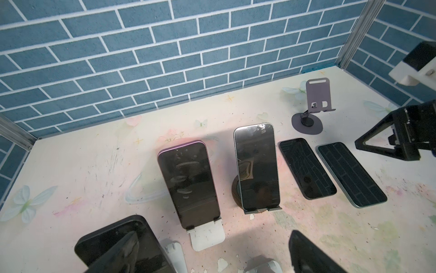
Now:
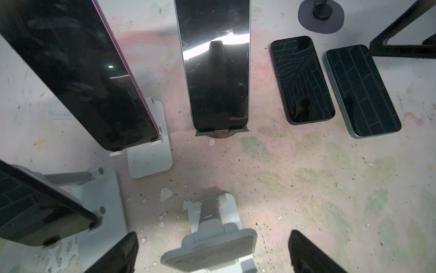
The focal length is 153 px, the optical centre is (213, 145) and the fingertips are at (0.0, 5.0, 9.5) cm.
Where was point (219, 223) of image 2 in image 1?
out of view
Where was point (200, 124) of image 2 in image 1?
[247, 205]
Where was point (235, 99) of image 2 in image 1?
[271, 188]
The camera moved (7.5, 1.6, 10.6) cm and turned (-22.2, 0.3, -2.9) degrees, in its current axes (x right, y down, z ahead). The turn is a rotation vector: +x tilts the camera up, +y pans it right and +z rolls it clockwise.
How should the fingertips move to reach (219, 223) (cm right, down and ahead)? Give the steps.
Match in image 1: out of view, so can't triangulate
Depth ≈ 12.7 cm
Right of the camera ≈ 0.5 cm
Down from the camera ≈ 6.0 cm
Offset = (right, down, depth) - fingertips = (0.5, 6.0, 12.7) - (0.0, 5.0, 9.5) = (0.5, 1.0, 3.2) cm
Between the fingers? no
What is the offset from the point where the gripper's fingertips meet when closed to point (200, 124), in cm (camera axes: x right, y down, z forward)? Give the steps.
Match in image 1: (247, 205)
Lens distortion: small
With the camera's turn undone = (247, 205) rotated by (22.2, -0.3, 2.9) degrees = (242, 144)
Parallax in x = 242 - 200 = 42 px
Pixels from centre = 242 - 213 = 29 px
Depth = (focal length × move right - pixels from centre × move ahead) / parallax = (153 × 7.5 - 29 × 10.6) / 42 = (1147.5 - 307.4) / 42 = 840.1 / 42 = 20.0 cm
Right of the camera = (x - centre x) × depth / focal length = (200 - 213) × 20.0 / 153 = -1.7 cm
Down from the camera = (y - centre y) × depth / focal length = (124 - 145) × 20.0 / 153 = -2.7 cm
Offset = (right, down, depth) - fingertips = (-1.7, -2.7, 20.0) - (0.0, 5.0, 9.5) = (-1.7, -7.7, 10.5) cm
Between the fingers? no
